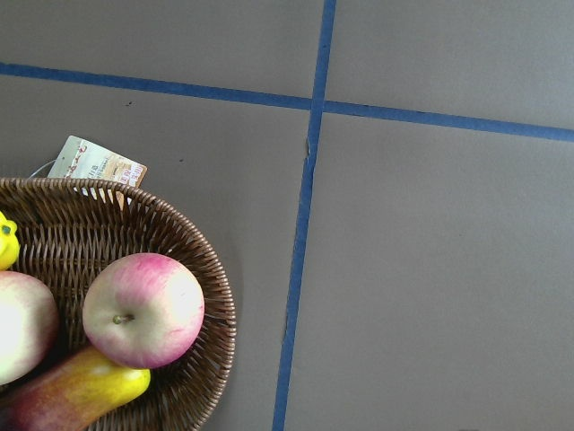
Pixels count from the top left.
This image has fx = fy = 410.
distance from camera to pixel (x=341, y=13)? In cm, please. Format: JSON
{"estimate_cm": 34.7}
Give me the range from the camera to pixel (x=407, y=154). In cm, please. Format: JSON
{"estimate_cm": 35.0}
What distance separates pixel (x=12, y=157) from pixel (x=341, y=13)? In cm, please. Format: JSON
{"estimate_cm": 30.2}
